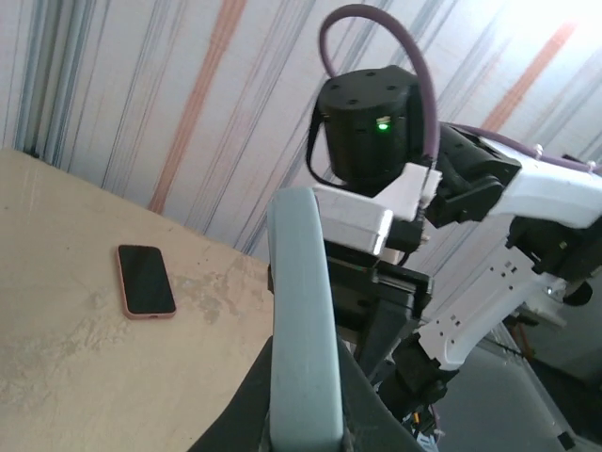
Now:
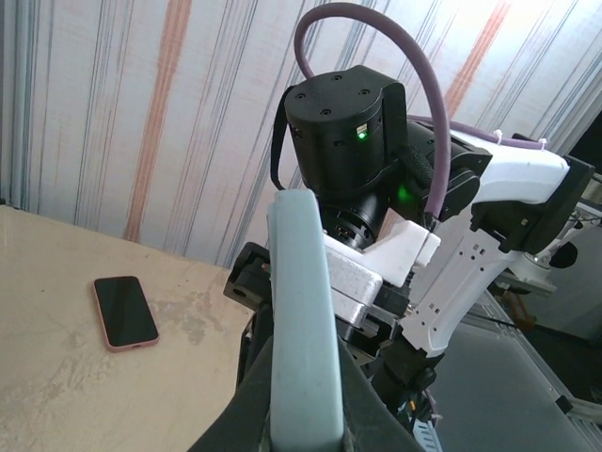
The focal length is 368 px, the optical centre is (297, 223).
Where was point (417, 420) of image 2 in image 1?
[420, 433]
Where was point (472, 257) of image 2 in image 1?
[503, 274]
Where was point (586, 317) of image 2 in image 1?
[586, 358]
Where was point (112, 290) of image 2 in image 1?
[134, 258]
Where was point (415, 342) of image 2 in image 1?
[430, 351]
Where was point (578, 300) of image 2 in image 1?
[581, 340]
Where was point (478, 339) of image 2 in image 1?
[484, 362]
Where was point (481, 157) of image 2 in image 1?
moved
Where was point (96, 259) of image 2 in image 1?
[121, 225]
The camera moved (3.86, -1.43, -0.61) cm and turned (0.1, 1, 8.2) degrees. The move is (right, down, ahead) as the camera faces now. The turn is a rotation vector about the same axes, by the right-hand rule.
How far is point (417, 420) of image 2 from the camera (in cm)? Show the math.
Match in image 1: (420, 433)
Lens distortion: small
Corrected for the turn = (420, 433) rotated by (-0.1, -1, -8.2) degrees = (442, 413)
Parallax in x = 442 - 417 = 25 px
Pixels from centre = 442 - 297 = 145 px
Depth = (focal length * move right - pixels from centre * move ahead) / parallax = (368 * 3.86 - 145 * (-0.61)) / 25 = (1420.48 - (-88.45)) / 25 = 1508.93 / 25 = 60.4 cm
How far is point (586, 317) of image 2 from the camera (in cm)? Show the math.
Match in image 1: (586, 358)
Lens distortion: small
Corrected for the turn = (586, 358) rotated by (-0.1, -1, -8.2) degrees = (592, 315)
Parallax in x = 592 - 586 = 6 px, too small to triangulate
Depth: about 277.9 cm
